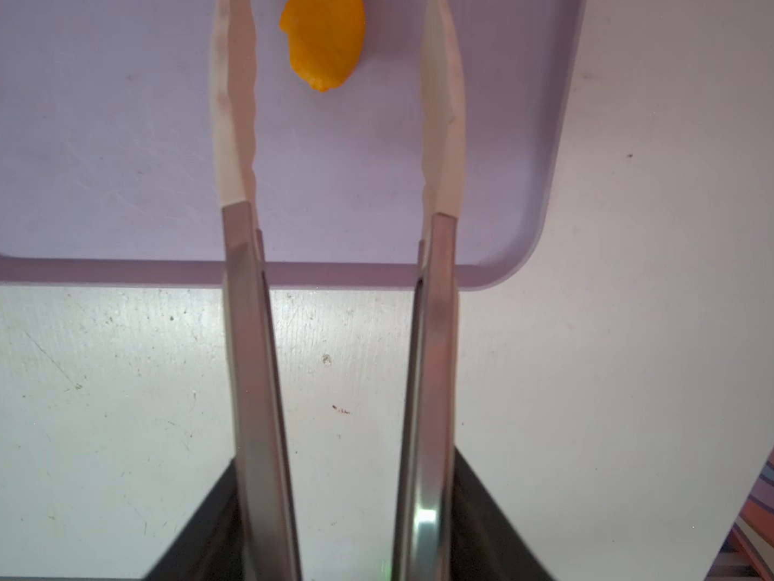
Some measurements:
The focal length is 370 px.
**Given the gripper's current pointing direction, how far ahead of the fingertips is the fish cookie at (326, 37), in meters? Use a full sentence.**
For the fingertips to be even with the fish cookie at (326, 37), the arm must advance 0.109 m.

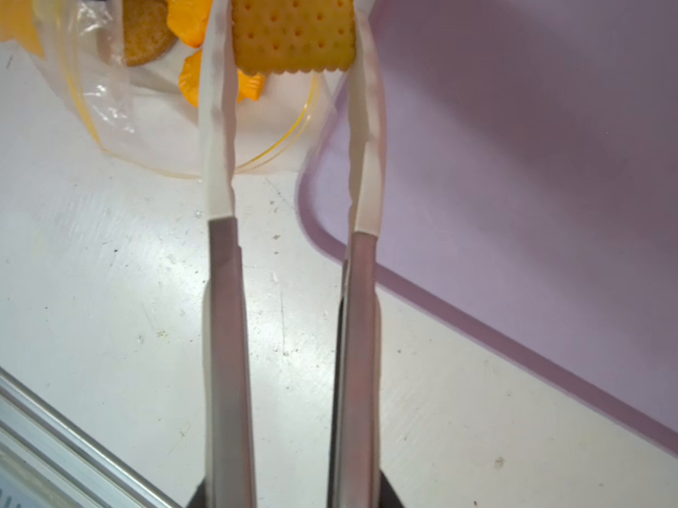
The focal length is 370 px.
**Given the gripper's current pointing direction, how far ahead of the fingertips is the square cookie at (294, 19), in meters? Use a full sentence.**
For the fingertips to be even with the square cookie at (294, 19), the arm must advance 0.095 m.

